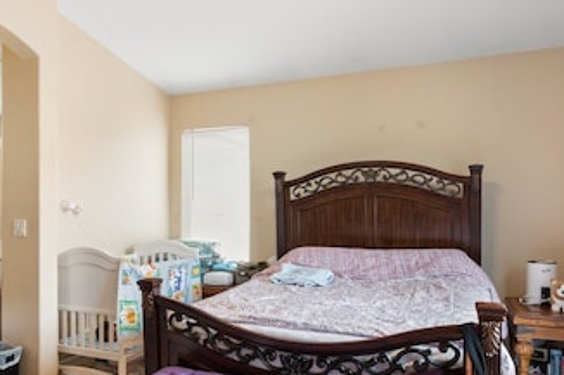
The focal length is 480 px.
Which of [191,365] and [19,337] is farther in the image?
[19,337]

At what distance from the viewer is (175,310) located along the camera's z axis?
2.43m

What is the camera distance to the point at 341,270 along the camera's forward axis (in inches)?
151

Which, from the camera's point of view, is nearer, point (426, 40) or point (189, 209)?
point (426, 40)

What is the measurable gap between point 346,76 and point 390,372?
3144 mm

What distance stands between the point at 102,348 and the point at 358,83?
3.20m

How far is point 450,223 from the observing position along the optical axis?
13.5ft

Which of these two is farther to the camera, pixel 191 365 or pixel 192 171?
pixel 192 171

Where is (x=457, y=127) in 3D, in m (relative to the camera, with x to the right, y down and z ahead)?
(1.46, -0.50, 4.35)

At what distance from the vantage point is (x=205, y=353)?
94.2 inches

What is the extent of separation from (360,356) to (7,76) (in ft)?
9.86

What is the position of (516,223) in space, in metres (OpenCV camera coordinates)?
(1.87, 0.31, 4.15)

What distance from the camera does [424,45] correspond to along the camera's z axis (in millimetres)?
4142

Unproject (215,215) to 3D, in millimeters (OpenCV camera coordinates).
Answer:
(-732, 301, 5005)

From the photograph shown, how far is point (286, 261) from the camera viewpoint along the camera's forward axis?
4.01 meters

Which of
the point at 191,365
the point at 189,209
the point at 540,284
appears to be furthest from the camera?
the point at 189,209

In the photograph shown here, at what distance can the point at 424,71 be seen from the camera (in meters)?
4.46

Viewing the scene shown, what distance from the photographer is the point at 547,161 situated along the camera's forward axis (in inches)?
162

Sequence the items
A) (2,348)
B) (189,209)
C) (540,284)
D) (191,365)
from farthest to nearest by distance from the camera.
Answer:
(189,209), (540,284), (2,348), (191,365)

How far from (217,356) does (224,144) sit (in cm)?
299

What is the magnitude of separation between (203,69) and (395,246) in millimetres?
2409

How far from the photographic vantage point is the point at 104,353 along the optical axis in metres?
3.20

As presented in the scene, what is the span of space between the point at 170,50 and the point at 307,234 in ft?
6.76
